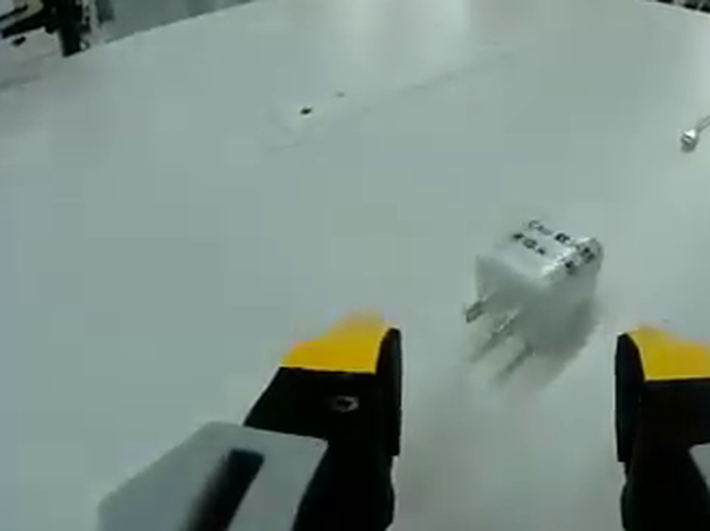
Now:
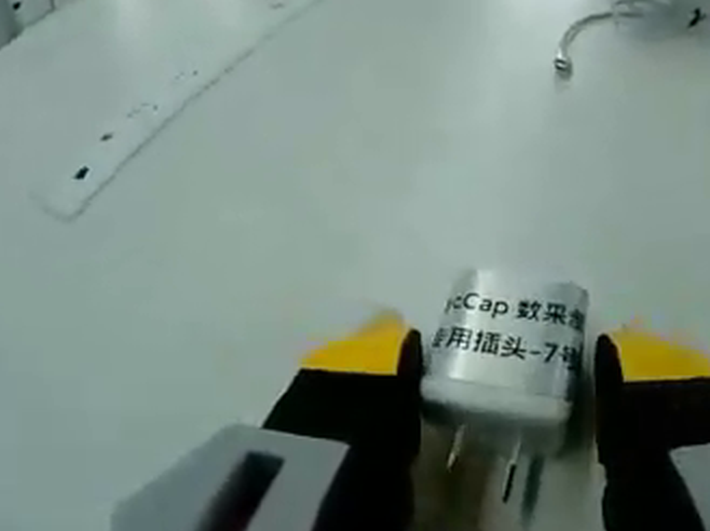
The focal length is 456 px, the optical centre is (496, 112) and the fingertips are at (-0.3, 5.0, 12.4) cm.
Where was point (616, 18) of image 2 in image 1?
out of view
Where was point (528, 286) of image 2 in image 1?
[569, 230]
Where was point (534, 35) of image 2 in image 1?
[684, 117]
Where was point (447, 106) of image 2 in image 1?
[598, 150]
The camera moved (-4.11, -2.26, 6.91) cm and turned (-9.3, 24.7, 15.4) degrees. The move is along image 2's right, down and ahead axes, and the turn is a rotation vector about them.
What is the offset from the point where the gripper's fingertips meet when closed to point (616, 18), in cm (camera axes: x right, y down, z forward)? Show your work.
Match in image 1: out of view, so can't triangulate
Estimated depth ~ 33.9 cm
Right of the camera ~ 9.2 cm
Down from the camera ~ -7.3 cm
Offset = (right, down, depth) - fingertips = (9.2, -7.3, 33.9) - (-0.3, 5.0, 12.4) = (9.5, -12.3, 21.5) cm
Between the fingers? no
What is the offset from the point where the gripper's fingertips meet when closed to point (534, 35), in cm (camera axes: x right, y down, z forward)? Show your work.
Match in image 1: (684, 117)
Lens distortion: too large to triangulate
Estimated depth ~ 31.1 cm
Right of the camera = (x - centre x) * depth / focal length = (534 - 496) * 31.1 / 456 = 2.6 cm
Down from the camera = (y - centre y) * depth / focal length = (35 - 112) * 31.1 / 456 = -5.3 cm
Offset = (right, down, depth) - fingertips = (2.6, -5.3, 31.1) - (-0.3, 5.0, 12.4) = (2.9, -10.3, 18.7) cm
Between the fingers? no
